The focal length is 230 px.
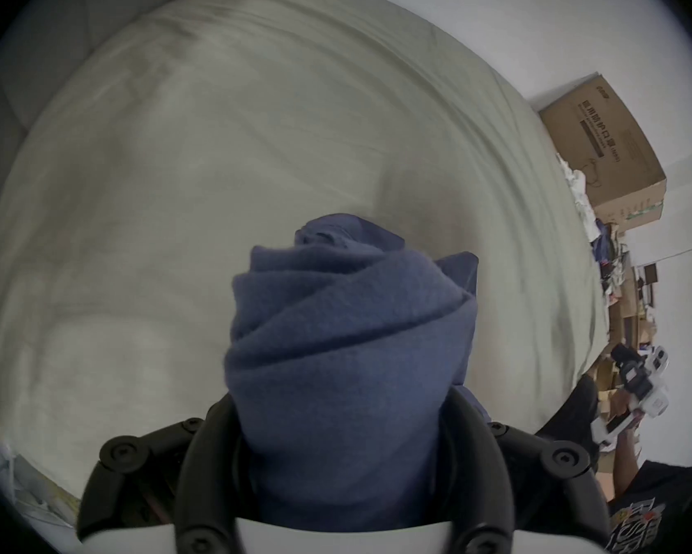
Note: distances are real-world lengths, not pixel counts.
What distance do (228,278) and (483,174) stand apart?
339 millimetres

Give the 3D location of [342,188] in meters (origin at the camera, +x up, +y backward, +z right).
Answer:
(0.074, -0.188, -0.003)

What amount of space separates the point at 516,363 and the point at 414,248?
226 mm

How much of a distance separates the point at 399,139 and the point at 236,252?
0.670 ft

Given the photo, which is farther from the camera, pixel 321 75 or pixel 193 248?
pixel 321 75

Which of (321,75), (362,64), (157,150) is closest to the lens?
(157,150)

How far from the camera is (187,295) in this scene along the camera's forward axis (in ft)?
0.45

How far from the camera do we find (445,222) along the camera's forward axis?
226 millimetres

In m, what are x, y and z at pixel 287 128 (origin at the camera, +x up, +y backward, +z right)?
(0.133, -0.178, -0.053)

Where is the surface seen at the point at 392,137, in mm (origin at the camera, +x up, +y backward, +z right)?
(150, -220, 51)

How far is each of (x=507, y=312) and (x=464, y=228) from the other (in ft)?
0.40

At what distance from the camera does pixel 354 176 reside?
0.19m

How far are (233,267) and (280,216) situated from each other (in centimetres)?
5.1

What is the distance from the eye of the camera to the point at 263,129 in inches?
6.68

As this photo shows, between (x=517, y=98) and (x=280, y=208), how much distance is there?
0.97 m

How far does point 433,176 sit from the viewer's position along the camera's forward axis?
23.3cm

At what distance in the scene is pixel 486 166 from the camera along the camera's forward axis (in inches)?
11.18

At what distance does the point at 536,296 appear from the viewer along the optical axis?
28.5 centimetres

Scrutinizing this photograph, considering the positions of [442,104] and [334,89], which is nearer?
[334,89]

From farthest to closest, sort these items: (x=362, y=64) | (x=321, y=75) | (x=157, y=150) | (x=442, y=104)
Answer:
(x=442, y=104)
(x=362, y=64)
(x=321, y=75)
(x=157, y=150)

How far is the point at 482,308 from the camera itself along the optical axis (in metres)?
0.23

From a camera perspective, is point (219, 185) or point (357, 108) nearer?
point (219, 185)

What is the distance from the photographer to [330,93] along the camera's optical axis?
20.2 cm
